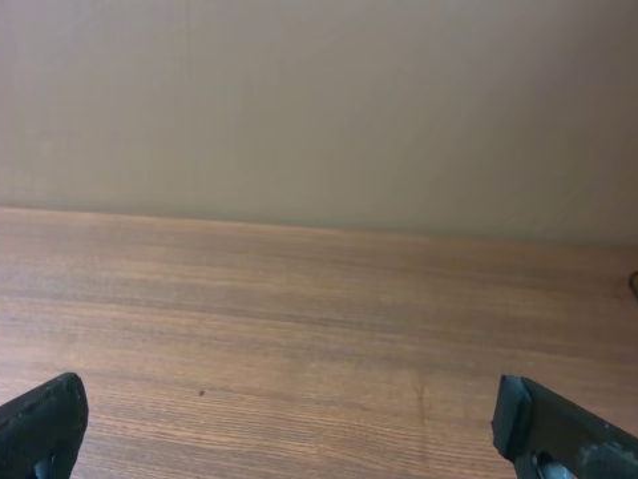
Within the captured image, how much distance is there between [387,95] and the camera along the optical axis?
57.0 centimetres

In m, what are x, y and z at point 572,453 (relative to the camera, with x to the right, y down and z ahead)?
(0.043, 0.036, 0.075)

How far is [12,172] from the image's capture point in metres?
0.645

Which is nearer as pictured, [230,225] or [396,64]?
[396,64]

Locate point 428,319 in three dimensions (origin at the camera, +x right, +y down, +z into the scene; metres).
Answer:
(0.111, 0.082, 0.444)

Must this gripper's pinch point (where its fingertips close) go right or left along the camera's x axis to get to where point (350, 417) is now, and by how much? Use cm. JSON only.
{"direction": "right", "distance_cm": 2.8}

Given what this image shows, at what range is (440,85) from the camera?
0.561 metres

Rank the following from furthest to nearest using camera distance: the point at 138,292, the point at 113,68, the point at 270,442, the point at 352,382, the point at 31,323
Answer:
the point at 113,68, the point at 138,292, the point at 31,323, the point at 352,382, the point at 270,442

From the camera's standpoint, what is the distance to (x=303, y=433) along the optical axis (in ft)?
1.019

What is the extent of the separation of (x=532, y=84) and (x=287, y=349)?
45.0 cm

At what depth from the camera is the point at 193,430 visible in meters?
0.307

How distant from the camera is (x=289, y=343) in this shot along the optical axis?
0.398 m

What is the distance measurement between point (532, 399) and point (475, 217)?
581 millimetres

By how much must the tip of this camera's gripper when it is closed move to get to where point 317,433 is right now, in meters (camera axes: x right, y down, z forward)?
(0.003, 0.105, 0.217)

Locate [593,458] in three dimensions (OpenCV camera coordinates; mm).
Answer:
(43, 35, 70)

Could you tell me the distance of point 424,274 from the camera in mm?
527

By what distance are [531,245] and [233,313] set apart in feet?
1.403

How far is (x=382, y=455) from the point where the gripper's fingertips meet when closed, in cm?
23.8

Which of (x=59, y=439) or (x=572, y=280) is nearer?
(x=59, y=439)

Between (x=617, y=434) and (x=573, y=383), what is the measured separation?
355 mm

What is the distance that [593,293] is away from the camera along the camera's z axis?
507 millimetres

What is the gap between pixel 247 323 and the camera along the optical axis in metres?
0.422

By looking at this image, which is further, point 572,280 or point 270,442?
point 572,280

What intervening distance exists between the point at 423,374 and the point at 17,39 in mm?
662

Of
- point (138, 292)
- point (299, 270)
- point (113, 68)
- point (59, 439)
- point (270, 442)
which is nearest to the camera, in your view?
point (59, 439)

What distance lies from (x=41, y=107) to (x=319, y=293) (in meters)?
0.490

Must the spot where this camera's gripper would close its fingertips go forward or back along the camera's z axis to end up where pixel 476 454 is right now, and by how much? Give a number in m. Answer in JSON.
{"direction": "forward", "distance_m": 0.208}
